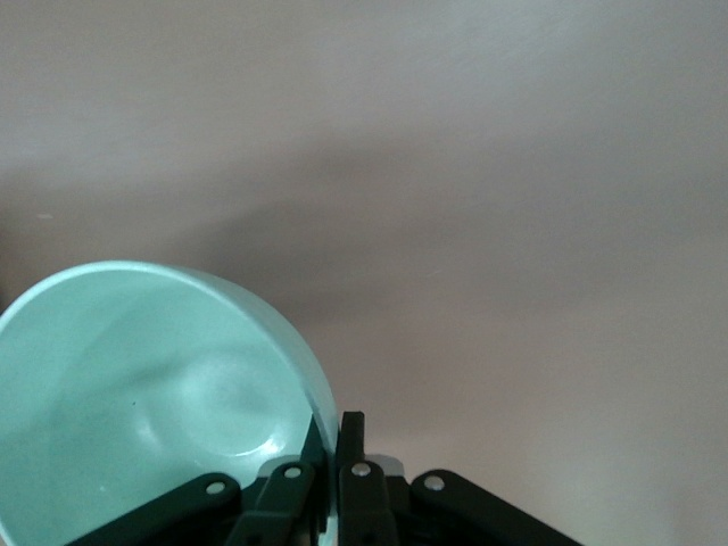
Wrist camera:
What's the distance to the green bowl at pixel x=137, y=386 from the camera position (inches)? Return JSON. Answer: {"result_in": 7.4}
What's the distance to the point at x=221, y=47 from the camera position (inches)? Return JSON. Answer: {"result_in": 12.0}
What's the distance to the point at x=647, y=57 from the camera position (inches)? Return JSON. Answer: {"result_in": 11.0}
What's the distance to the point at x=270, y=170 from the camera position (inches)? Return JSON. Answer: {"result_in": 13.1}
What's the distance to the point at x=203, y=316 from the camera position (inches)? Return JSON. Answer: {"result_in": 7.3}
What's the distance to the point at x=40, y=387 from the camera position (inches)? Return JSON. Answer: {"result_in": 6.3}
